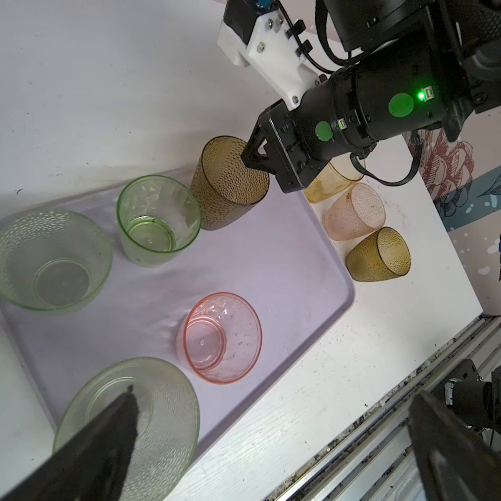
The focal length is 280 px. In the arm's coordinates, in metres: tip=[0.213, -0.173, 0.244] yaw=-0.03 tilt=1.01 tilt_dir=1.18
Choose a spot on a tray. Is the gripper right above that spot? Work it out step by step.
Tray: pixel (286, 268)
Going straight down, the gripper lands at: (181, 398)
Error right in the image ≈ 0.155 m
Error up in the image ≈ 0.151 m
Image right, in the arm's axes = (cos(yaw), sin(yaw)) = (cos(-0.03), sin(-0.03)) = (1.000, -0.030)
Image up, in the arm's axes = (-sin(yaw), cos(yaw)) = (0.030, 1.000)
Move = error right * image right + error up * image up = 0.155 * (1.000, -0.030) + 0.151 * (0.030, 1.000) = (0.160, 0.146) m
Goal = tip + move = (0.213, -0.173) + (0.160, 0.146) = (0.373, -0.027) m
Length of the move = sqrt(0.160^2 + 0.146^2) = 0.217 m
Lined up (within 0.02 m)? 0.217 >= 0.02, so no
